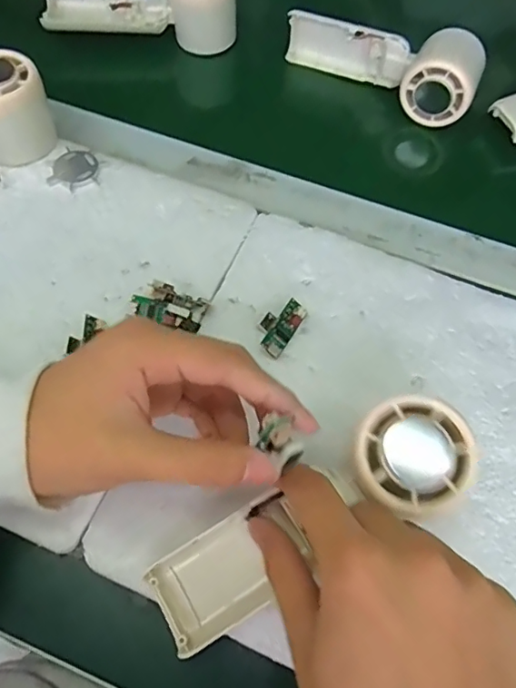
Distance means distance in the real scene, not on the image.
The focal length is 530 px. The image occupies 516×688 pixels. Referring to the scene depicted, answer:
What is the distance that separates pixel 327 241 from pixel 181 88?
10.55 inches

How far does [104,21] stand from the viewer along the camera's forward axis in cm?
45.6

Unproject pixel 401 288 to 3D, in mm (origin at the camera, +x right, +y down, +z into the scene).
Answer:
(94, -37, 346)

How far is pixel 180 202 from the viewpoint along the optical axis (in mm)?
367

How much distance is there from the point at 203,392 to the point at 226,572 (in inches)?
3.45

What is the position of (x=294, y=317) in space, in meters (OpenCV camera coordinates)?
(0.023, -0.017, 0.325)

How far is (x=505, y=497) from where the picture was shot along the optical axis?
0.290 meters

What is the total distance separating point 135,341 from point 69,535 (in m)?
0.118

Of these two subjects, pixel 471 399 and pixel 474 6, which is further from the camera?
pixel 474 6

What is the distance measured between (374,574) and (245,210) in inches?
10.45

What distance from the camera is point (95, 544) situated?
273 millimetres

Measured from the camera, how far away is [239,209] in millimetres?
374

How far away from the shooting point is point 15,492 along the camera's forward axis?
217 mm

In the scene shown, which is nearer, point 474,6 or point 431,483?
point 431,483

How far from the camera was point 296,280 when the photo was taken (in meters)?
0.348

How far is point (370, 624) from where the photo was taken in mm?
173

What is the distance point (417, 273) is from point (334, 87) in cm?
23.2

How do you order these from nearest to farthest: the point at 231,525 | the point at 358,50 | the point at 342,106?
the point at 231,525, the point at 358,50, the point at 342,106

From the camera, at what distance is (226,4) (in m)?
0.444

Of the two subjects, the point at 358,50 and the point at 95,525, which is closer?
the point at 95,525

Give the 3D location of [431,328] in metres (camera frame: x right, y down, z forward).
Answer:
(0.109, -0.010, 0.334)

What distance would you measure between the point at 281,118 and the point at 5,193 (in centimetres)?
28.1

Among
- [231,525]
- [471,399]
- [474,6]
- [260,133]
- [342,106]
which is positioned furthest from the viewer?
[474,6]
